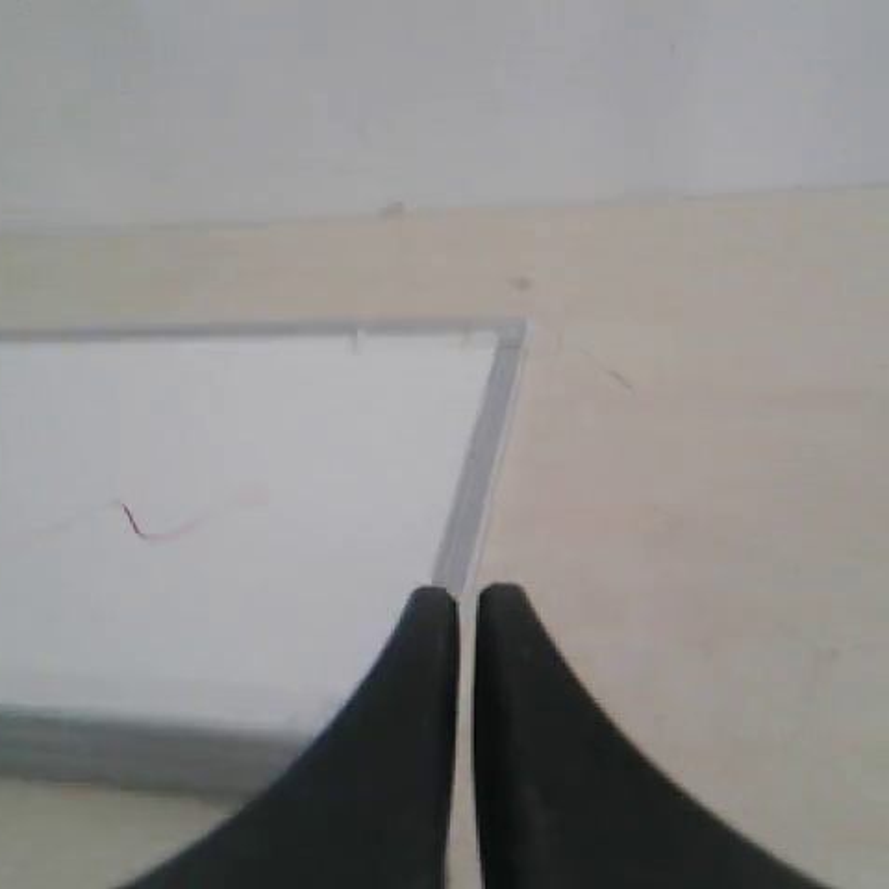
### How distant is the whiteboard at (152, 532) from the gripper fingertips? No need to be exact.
~36 centimeters

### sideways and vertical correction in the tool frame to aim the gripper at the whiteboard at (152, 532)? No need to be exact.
left by 15 centimeters / down by 14 centimeters

